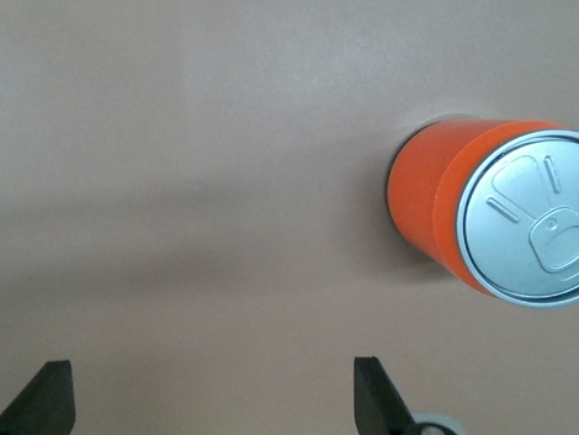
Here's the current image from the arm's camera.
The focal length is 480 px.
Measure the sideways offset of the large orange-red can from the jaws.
Around 0.263 m right.
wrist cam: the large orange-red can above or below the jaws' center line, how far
0.016 m up.
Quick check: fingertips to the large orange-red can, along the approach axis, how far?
Estimated 0.267 m.
